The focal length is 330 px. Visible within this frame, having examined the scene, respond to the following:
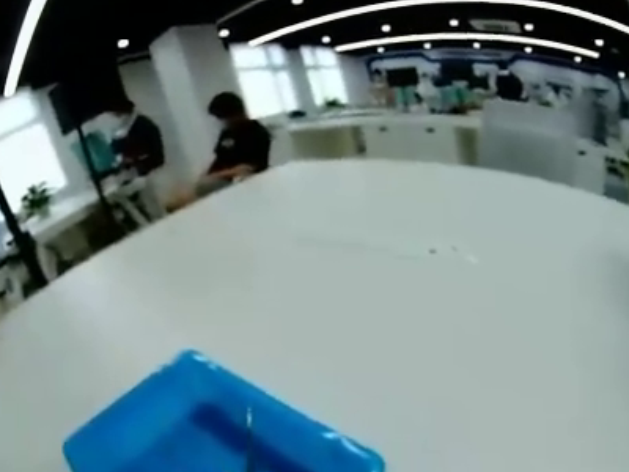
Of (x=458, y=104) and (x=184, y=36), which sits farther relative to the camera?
(x=458, y=104)

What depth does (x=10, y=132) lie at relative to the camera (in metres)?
2.475

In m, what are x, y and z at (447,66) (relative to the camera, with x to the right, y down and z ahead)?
(2.159, -2.721, 4.452)

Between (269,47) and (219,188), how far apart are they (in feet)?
13.917

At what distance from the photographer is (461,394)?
0.716ft

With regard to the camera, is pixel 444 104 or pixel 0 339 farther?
pixel 444 104

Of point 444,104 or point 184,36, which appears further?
point 444,104

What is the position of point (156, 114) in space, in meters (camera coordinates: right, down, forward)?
(-1.950, -1.727, 3.868)

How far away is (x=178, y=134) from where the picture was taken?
3793 millimetres

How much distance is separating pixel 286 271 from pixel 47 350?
358mm

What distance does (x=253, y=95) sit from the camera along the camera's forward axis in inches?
193.78

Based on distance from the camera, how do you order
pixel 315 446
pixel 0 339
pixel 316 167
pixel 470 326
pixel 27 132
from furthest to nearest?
pixel 27 132, pixel 316 167, pixel 0 339, pixel 470 326, pixel 315 446

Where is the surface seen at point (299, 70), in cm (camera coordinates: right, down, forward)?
(-11.7, -305.9, 556.8)

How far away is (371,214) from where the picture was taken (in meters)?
0.591

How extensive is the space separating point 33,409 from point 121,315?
18.3 centimetres

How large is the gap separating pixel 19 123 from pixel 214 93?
2319 mm

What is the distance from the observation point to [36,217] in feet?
6.913

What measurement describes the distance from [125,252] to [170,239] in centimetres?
11.4

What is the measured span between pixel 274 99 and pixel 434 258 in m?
5.387

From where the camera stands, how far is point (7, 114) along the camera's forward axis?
7.914 feet

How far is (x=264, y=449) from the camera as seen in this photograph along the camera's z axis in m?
0.184

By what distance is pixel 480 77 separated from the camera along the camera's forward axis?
165.72 inches

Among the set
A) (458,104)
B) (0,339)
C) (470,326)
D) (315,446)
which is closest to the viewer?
(315,446)
